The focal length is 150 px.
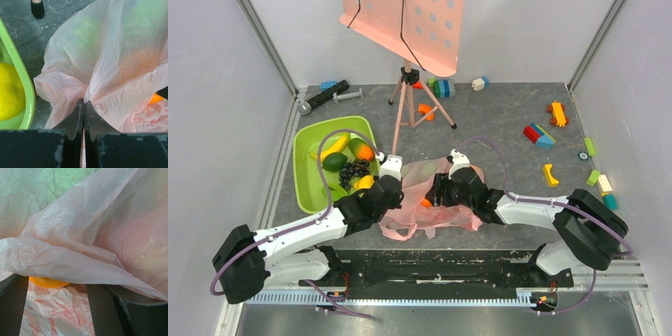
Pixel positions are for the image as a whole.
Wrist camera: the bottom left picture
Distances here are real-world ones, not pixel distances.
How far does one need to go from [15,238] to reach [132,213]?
3.96 inches

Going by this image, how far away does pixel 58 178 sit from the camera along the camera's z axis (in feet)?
0.43

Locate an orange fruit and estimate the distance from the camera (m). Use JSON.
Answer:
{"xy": [48, 282], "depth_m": 0.120}

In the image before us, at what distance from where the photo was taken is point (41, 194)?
13.1 centimetres

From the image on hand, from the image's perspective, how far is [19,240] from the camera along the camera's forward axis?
10.2 centimetres

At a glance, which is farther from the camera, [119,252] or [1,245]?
[119,252]

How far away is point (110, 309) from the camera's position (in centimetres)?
8.2

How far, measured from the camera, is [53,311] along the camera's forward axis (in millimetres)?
179

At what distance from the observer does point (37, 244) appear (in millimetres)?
99

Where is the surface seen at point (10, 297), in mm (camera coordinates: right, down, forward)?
(-44, 27, 85)

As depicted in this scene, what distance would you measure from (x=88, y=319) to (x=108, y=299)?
0.320ft

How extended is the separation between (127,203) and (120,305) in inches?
3.75

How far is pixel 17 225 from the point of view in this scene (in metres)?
0.13

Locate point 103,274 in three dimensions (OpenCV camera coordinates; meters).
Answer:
(0.012, 0.014, 0.098)

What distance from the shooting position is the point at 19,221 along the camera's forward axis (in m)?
0.13

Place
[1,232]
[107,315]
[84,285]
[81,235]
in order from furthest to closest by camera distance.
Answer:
1. [84,285]
2. [1,232]
3. [81,235]
4. [107,315]

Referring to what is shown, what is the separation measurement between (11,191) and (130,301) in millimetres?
125

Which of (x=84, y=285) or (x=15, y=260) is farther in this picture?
(x=84, y=285)
